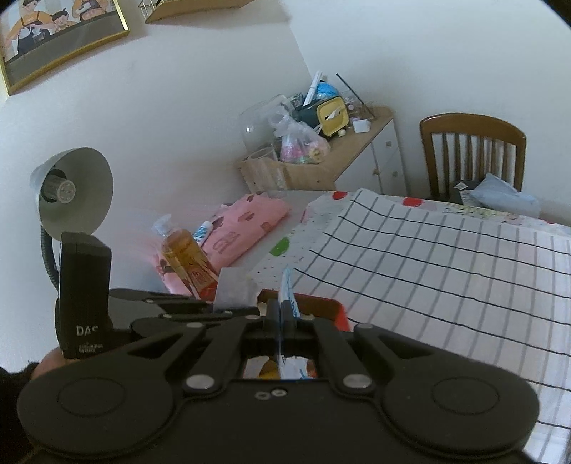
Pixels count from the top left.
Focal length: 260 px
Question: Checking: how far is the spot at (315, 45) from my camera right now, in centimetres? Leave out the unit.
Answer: 94.8

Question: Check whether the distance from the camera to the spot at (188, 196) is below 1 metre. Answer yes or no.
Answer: yes

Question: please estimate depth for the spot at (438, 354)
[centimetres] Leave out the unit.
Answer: 6.1

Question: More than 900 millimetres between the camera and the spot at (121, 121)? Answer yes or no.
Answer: no

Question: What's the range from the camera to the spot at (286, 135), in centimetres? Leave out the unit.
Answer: 74.3

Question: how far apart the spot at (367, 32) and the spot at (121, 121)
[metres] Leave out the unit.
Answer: 0.967

